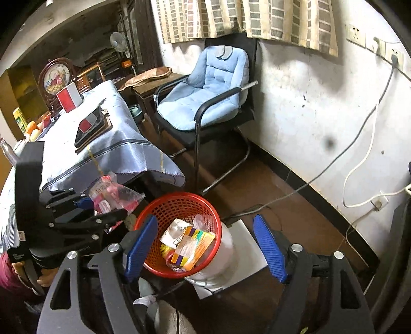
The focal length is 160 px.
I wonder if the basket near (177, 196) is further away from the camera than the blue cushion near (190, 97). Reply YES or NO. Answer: NO
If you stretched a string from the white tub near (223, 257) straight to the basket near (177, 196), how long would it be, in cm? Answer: 23.2 centimetres
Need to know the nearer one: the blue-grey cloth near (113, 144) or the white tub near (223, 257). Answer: The blue-grey cloth
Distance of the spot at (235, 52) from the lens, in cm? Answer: 63.1 centimetres
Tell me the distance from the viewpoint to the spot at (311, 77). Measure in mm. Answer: 481 millimetres
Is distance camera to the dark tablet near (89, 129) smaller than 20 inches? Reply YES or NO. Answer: YES
